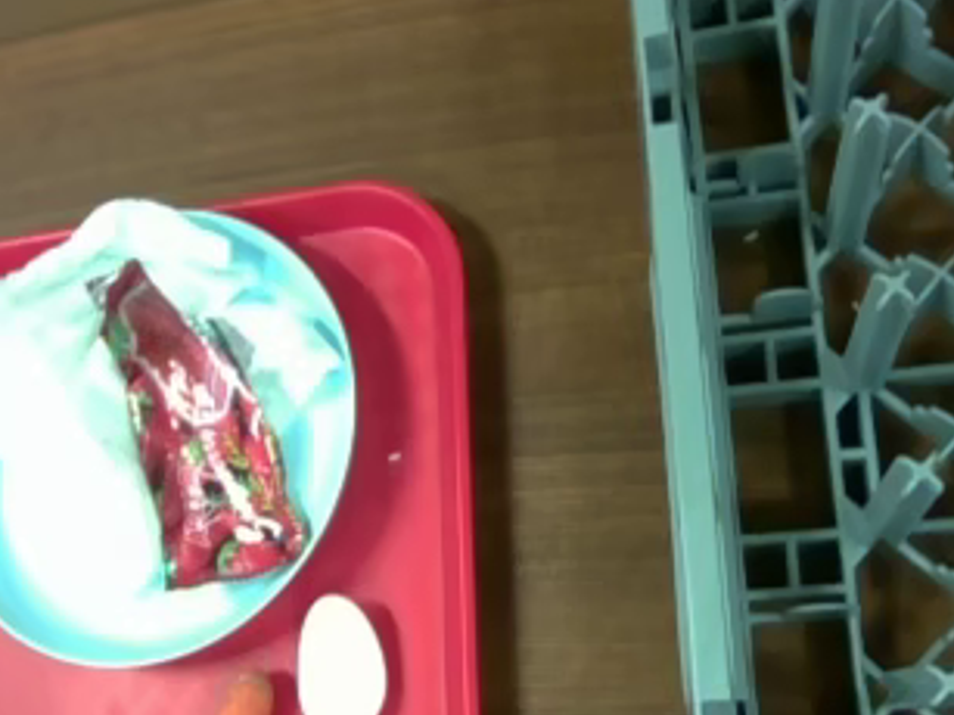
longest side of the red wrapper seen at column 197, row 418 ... 11.4 cm
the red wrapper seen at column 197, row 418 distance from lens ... 38.8 cm
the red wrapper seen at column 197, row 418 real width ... 4.8 cm
